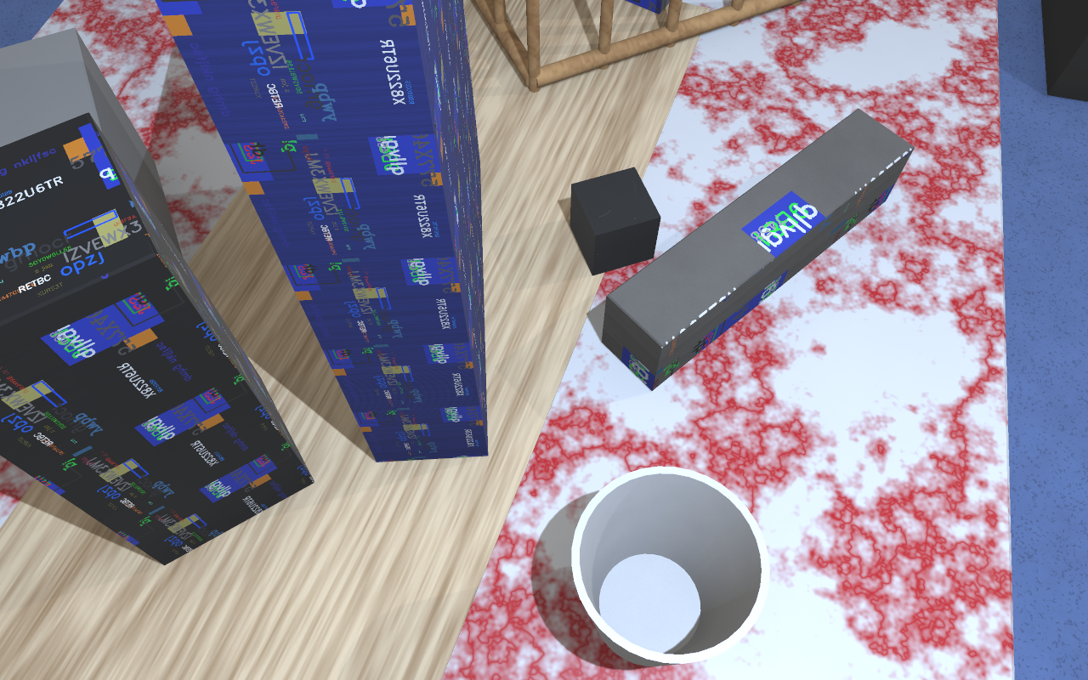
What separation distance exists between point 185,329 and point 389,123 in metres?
0.11

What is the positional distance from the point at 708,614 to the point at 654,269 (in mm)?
161

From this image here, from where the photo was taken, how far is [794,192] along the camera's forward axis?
431mm

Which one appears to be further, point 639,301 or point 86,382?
point 639,301

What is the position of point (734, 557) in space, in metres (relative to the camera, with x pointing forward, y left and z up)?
(0.329, -0.075, -0.086)

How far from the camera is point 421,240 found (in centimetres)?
25.6

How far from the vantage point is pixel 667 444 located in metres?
0.41

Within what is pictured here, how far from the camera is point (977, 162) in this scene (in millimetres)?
501

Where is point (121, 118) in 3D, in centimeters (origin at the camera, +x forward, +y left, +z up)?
(44.7, 22.6, 11.8)

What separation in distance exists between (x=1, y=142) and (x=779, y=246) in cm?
36.7

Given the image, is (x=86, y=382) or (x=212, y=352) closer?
(x=86, y=382)

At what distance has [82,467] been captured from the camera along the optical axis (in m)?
0.29

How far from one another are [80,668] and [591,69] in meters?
0.43

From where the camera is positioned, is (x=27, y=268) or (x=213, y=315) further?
(x=213, y=315)

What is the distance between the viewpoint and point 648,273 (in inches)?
15.99

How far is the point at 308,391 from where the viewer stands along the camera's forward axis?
0.43 m

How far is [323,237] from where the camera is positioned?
25.2 cm
